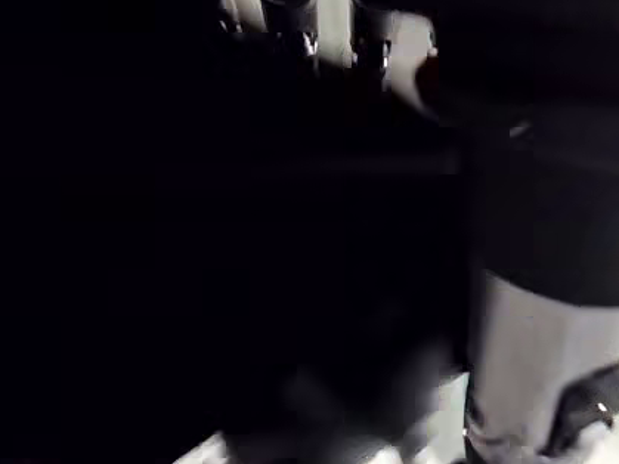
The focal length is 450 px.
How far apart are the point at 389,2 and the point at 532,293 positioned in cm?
5.4

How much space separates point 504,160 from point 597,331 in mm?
37

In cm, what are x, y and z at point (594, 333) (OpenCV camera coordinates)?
(5.1, 1.8, 7.6)

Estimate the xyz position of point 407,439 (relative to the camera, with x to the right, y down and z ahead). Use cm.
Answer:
(2.2, 4.7, 10.3)

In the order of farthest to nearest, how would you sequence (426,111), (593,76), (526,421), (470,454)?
(470,454) → (526,421) → (426,111) → (593,76)

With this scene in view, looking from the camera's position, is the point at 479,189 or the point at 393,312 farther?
the point at 393,312

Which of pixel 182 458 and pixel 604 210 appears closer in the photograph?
pixel 604 210

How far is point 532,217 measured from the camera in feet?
0.233

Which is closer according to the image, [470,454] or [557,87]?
[557,87]

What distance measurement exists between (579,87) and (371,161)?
40mm

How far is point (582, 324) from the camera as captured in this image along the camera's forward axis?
0.248 ft

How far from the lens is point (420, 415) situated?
9.7 centimetres

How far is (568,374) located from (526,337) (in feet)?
0.037

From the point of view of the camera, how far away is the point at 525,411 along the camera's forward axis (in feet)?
0.309

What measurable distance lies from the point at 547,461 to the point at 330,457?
3.77 inches

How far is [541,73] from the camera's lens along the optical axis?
0.187 ft

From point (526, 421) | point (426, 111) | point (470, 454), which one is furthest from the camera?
point (470, 454)

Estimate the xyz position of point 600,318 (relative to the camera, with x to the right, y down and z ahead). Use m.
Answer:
(0.051, 0.015, 0.074)

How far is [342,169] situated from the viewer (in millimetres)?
87

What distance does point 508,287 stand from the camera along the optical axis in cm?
8.0

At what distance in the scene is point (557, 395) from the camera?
8.6cm

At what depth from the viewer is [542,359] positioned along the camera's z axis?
0.082 m
